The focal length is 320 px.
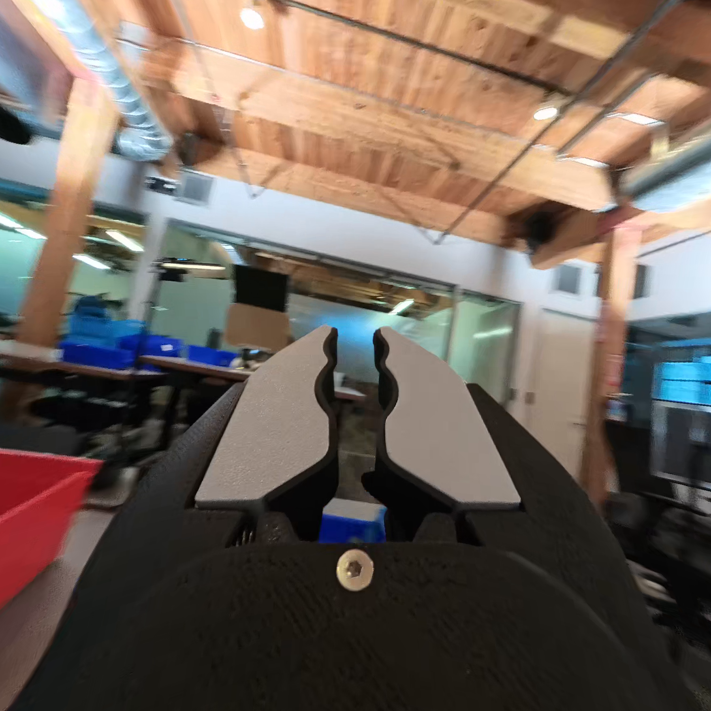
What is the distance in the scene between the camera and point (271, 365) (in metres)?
0.103

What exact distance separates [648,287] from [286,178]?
15.902 feet

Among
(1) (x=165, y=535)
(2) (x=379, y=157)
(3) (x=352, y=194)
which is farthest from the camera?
(3) (x=352, y=194)

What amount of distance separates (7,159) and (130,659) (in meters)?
5.566

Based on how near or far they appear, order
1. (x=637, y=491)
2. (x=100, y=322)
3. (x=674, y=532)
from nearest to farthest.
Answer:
(x=674, y=532), (x=637, y=491), (x=100, y=322)

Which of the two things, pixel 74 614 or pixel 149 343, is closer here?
pixel 74 614

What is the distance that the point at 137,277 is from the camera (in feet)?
12.181

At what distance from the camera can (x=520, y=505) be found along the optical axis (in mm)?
64

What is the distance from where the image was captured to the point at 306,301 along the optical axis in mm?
4006

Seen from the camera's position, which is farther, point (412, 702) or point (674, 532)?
point (674, 532)

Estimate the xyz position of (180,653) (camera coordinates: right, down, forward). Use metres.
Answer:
(-0.023, 0.039, 0.043)

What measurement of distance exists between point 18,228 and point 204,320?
7.268ft

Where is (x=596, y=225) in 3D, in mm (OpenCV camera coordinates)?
(2545, -1387, 3303)

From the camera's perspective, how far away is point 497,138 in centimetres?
292.1

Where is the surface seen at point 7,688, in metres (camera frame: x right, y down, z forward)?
(-0.242, 0.231, 0.229)

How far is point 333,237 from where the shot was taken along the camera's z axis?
13.264 ft

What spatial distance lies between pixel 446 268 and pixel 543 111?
1.979 meters

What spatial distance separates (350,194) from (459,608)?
14.663 ft

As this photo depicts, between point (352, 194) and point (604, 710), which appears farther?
point (352, 194)

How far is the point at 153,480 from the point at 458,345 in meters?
4.547

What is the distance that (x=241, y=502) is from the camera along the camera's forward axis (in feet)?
0.211

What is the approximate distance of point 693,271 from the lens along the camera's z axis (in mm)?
3607

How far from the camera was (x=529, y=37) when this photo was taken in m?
2.102
